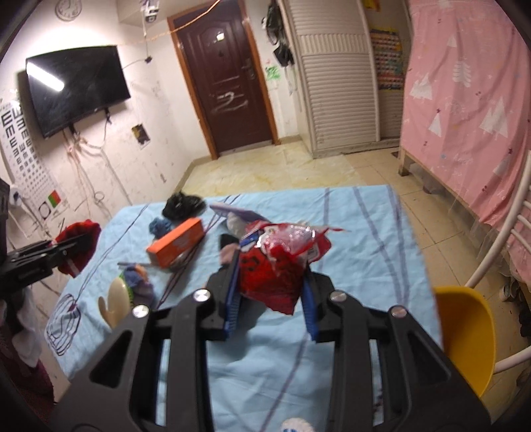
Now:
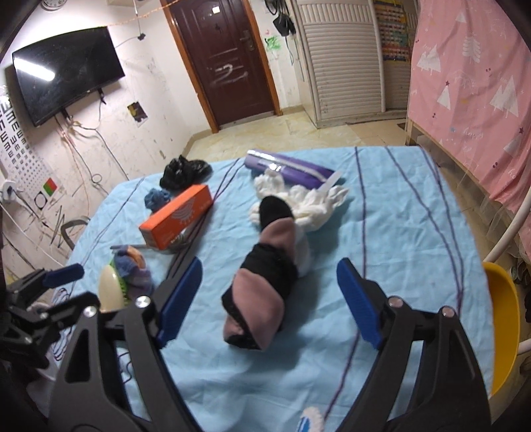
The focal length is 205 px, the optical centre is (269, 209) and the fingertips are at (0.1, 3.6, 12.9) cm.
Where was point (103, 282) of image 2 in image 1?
[112, 290]
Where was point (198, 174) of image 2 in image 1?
[194, 208]
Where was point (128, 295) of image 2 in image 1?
[134, 301]
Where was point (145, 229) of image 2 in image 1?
[151, 251]
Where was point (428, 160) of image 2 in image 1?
[392, 198]
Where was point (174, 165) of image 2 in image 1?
[175, 199]
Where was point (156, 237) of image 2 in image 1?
[160, 258]
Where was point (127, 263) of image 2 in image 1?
[135, 277]
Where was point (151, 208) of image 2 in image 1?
[155, 234]
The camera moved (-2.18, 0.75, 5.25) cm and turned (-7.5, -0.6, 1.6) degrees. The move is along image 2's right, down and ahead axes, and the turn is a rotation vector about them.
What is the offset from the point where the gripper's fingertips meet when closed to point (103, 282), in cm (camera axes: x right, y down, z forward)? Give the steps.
In image 1: (112, 290)
Lens distortion: noticeable, but triangulation still works here
Corrected for the turn = (112, 290) rotated by (7.5, 0.6, -1.6) degrees = (124, 264)
Disparity in x = 124 - 103 = 21 px
Pixels from centre = 124 - 269 = -145 px
Depth = (focal length * move right - pixels from centre * move ahead) / disparity = (205 * (-2.18) - (-145) * 5.25) / 21 = (-446.9 - (-761.25)) / 21 = 314.35 / 21 = 15.0 cm
Right of the camera ≈ -17.2 cm
Down from the camera ≈ 7.5 cm
Offset = (right, down, depth) - fingertips = (-17.2, 7.5, 15.0) - (0.1, 3.6, 12.9) = (-17.3, 3.9, 2.1) cm
Between the fingers? no
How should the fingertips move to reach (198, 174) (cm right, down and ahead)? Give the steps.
In image 1: (194, 208)
Lens distortion: small
Corrected for the turn = (194, 208) rotated by (7.5, 0.6, -1.6) degrees = (195, 183)
Disparity in y = 183 - 174 = 9 px, too small to triangulate
Depth by eye ≈ 26.9 cm
Right of the camera ≈ -9.8 cm
Down from the camera ≈ -4.8 cm
Offset = (right, down, depth) - fingertips = (-9.8, -4.8, 26.9) - (0.1, 3.6, 12.9) = (-9.9, -8.4, 14.0) cm
Between the fingers? no
